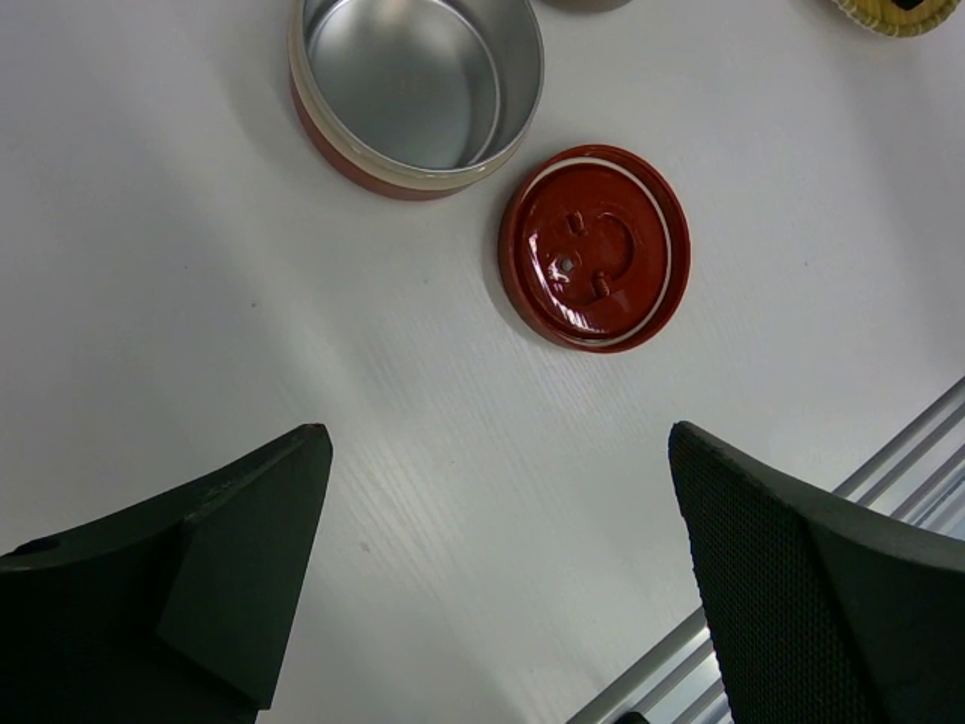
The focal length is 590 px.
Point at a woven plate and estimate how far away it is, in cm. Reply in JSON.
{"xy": [902, 26], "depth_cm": 40.2}
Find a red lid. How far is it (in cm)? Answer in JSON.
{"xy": [594, 240], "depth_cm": 34.2}
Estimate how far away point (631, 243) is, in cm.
34.9
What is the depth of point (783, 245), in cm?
39.6
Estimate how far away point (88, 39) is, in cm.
25.6
